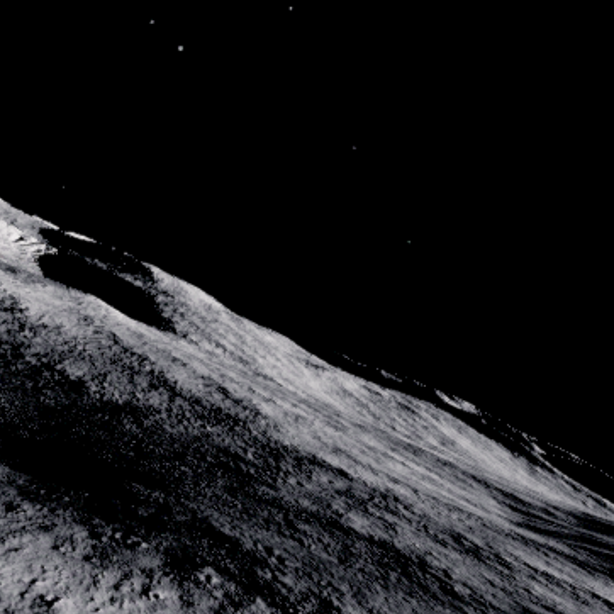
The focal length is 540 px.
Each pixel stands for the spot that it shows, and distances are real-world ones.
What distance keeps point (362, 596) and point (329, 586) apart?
5.71 ft

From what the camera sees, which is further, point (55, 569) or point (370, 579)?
point (370, 579)

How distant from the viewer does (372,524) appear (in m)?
43.8

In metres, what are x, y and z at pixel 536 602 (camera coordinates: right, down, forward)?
(16.14, 20.96, 35.13)

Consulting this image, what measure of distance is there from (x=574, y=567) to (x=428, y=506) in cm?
1748

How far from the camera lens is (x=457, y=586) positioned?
33.4 metres

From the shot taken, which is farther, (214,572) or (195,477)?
(195,477)

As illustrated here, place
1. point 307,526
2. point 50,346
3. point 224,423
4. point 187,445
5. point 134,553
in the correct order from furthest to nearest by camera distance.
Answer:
point 50,346 → point 224,423 → point 187,445 → point 307,526 → point 134,553

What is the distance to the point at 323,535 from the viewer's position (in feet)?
118

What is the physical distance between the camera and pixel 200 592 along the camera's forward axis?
67.6 ft

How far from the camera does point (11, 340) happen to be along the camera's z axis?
249 ft

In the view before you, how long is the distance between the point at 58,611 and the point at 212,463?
3438 cm

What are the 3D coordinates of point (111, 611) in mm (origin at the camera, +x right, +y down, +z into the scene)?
(-6445, 10129, 16673)

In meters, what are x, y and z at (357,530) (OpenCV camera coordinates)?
(3.96, 17.83, 40.44)

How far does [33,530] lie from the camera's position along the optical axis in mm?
23078

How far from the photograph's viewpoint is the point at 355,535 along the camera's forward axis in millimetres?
38699

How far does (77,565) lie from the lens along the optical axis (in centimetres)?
2006

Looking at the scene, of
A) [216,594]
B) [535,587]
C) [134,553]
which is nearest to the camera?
[216,594]

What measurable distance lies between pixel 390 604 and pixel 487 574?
1732cm

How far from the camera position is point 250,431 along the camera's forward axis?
7489cm

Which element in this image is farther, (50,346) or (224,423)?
(50,346)

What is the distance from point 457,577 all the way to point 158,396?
171ft

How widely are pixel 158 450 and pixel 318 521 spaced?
17.7 m
